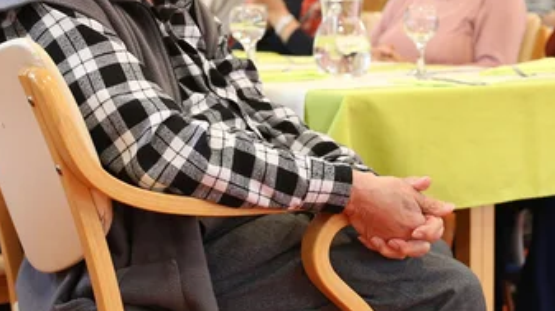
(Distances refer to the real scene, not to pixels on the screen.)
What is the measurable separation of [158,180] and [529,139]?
2.80 ft

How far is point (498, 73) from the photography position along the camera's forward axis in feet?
8.32

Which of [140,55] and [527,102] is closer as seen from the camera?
[140,55]

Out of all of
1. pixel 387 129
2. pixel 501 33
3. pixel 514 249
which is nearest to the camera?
pixel 387 129

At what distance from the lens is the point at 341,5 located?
104 inches

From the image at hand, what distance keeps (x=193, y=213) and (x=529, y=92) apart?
33.0 inches

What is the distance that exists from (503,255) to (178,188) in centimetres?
140

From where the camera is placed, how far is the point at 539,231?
254 centimetres

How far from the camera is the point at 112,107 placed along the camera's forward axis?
168 centimetres

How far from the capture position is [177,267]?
1.71m

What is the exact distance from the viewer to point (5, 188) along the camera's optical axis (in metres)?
1.80

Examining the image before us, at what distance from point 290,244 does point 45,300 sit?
0.34 m

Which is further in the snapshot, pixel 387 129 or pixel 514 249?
pixel 514 249

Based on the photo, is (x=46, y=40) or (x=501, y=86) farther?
(x=501, y=86)

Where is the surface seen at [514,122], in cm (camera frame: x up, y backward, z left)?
(6, -226, -42)

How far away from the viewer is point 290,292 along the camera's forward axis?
1789 millimetres

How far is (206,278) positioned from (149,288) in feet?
0.25

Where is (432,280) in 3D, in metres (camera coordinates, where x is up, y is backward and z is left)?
(-0.17, -1.78, -0.21)

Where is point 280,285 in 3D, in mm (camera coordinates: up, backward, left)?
(-178, -1787, -5)

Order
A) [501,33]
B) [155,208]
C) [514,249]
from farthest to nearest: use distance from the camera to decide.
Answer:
1. [501,33]
2. [514,249]
3. [155,208]

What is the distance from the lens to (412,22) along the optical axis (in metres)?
2.71

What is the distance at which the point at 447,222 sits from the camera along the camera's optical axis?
7.93ft

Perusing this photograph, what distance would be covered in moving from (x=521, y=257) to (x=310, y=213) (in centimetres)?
127
